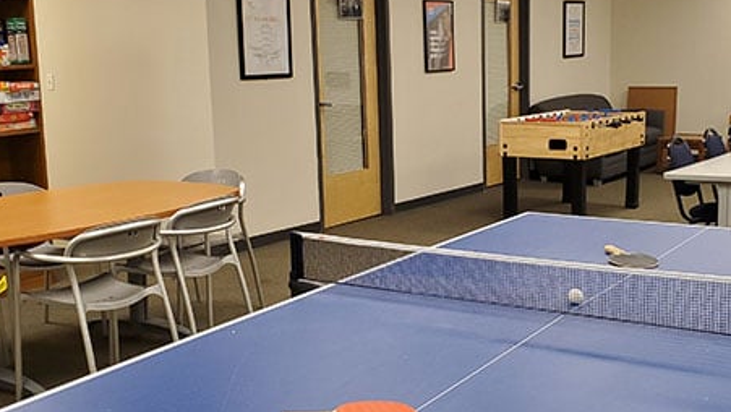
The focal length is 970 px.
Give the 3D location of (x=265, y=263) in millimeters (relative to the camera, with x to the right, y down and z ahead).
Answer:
(-690, 399, 6806)

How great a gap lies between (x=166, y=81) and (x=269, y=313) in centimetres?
478

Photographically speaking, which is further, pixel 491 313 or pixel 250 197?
pixel 250 197

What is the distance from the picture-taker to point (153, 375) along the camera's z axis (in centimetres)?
219

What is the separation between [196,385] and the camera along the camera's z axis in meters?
2.11

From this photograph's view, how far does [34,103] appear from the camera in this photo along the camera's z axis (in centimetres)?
629

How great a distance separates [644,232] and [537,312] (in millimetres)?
1147

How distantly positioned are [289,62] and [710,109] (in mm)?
6349

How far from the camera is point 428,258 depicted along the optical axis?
310cm

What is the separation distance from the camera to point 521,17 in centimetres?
1037

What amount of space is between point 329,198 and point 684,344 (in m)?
5.94

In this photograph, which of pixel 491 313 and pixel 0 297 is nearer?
pixel 491 313

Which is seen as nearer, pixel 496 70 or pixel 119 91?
pixel 119 91

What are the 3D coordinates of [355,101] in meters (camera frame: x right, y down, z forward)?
(-0.08, -0.89, 8.32)

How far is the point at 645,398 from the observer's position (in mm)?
1917

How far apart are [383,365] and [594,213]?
265 inches

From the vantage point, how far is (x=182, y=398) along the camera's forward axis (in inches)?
79.9

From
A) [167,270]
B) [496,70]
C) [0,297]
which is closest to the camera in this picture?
[167,270]

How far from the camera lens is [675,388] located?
197 centimetres

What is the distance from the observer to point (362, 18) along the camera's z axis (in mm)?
8260

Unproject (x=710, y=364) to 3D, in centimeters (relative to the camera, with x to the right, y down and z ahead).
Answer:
(77, 35, 211)

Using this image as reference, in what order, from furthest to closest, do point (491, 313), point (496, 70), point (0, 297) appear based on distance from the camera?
point (496, 70) → point (0, 297) → point (491, 313)

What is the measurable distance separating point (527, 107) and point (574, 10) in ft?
5.37
